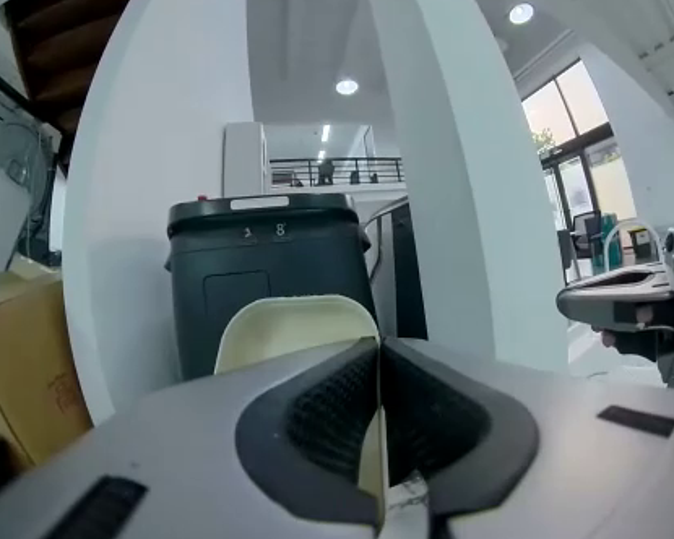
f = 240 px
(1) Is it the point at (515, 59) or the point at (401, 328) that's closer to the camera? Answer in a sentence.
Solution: The point at (401, 328) is the nearer one.
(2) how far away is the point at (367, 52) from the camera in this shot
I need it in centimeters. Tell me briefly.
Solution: Roughly 365.3 cm from the viewpoint.
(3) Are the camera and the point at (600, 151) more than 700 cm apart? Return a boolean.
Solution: False
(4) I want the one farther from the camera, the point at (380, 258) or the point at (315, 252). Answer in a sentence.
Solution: The point at (380, 258), it's more distant.
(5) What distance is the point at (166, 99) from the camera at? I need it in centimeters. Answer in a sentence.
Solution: I'd estimate 72.1 cm.
